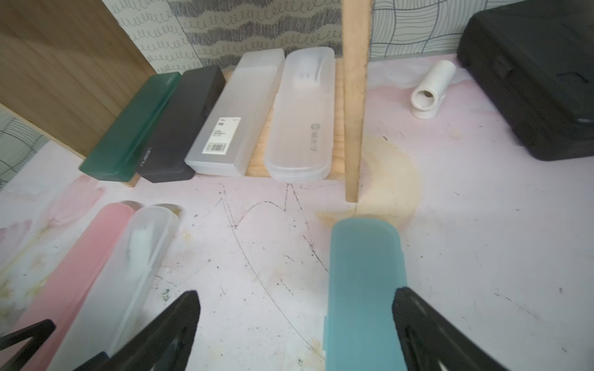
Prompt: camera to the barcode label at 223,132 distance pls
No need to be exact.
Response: 26 cm

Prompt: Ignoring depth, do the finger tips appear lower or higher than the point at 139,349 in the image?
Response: higher

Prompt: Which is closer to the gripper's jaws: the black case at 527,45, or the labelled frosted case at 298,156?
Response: the labelled frosted case

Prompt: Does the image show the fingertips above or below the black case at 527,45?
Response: below

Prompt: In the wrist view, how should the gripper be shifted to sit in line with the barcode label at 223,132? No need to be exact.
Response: left 9 cm, up 2 cm

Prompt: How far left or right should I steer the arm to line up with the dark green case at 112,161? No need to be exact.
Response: left 24 cm

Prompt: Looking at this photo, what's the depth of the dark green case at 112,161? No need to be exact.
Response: 28 cm

